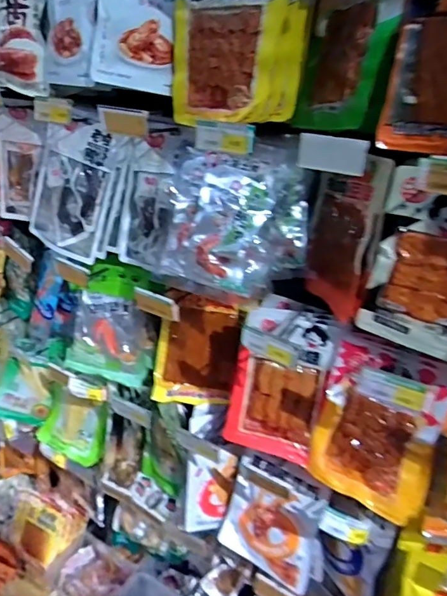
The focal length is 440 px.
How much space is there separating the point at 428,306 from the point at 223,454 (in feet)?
1.793

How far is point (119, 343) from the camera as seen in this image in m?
0.934

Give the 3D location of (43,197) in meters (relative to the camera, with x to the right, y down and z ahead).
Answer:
(-0.368, -0.205, 0.868)

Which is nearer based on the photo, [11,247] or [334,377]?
[334,377]

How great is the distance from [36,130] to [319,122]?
0.617m

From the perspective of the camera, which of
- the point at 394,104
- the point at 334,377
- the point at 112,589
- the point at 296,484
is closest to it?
the point at 394,104

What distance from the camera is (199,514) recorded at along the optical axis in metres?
0.950

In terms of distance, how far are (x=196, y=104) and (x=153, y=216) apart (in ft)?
0.750

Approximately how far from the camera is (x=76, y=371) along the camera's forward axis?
98.0cm

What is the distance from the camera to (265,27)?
0.568m

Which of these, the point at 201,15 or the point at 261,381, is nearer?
the point at 201,15

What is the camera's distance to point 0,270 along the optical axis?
1.144m

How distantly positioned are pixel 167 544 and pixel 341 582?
399 mm

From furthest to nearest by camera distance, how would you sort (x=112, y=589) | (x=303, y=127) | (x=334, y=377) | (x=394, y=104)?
1. (x=112, y=589)
2. (x=334, y=377)
3. (x=303, y=127)
4. (x=394, y=104)

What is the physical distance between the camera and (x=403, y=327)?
2.214 ft

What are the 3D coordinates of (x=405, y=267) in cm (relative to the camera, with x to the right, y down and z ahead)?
(25.1, -4.4, 62.9)

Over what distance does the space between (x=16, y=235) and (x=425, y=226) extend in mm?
897

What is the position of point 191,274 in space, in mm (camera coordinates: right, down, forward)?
(-51, -38, 695)

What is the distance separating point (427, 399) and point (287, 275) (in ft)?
0.863

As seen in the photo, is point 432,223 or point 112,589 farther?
point 112,589

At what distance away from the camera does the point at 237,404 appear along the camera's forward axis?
0.855 m

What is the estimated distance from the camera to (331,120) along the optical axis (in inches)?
23.28

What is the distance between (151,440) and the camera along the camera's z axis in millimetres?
1064
